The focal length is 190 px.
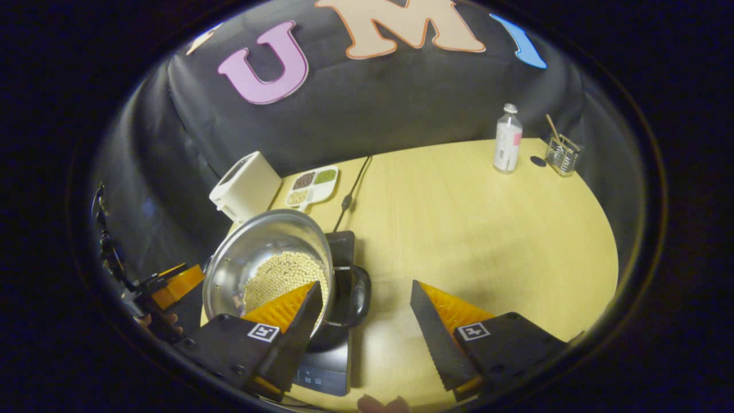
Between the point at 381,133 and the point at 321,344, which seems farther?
the point at 381,133

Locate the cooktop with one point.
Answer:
(330, 364)

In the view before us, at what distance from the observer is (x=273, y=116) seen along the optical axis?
39.6 centimetres

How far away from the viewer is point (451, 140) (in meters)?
0.478

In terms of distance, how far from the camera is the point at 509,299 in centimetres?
18.6

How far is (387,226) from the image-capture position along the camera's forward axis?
356 millimetres

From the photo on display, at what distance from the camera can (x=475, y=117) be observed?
0.392m

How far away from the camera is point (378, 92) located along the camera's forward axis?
1.206 feet

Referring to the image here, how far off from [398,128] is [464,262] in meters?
0.415

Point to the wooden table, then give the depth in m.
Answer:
[476,229], 0.291 m

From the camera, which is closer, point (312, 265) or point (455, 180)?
point (312, 265)

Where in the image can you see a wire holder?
(562, 155)

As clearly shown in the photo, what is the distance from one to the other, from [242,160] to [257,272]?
41.8 centimetres

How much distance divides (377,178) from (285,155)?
12.32 inches

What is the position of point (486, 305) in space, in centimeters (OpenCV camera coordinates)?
(17.6, 15.9, 19.6)

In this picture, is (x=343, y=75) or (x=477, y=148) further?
(x=477, y=148)

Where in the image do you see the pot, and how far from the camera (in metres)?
[261,258], 0.293 metres

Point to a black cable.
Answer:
(348, 198)

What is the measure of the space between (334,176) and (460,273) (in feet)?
1.326

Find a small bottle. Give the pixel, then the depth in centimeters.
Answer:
(507, 140), 28.1 centimeters

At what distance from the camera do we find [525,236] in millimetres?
242

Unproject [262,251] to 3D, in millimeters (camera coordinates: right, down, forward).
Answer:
(-196, 85, 295)

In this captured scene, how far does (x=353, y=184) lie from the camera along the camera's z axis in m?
0.474
